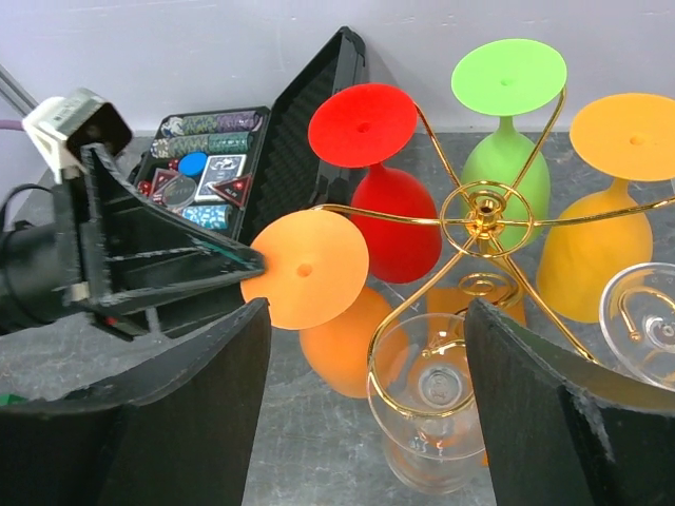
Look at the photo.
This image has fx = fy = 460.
### Need depth of the point at (130, 226) from the camera. (Unit: inches) Write numbers in words.
ten inches

### Need depth of the point at (475, 122) from the camera. (Unit: inches) Write numbers in words.
thirty inches

### Need depth of the point at (577, 75) from the camera. (Unit: inches) Write numbers in words.
twenty-six inches

### Need depth of the point at (323, 318) from the camera. (Unit: inches) Write numbers in words.
ten inches

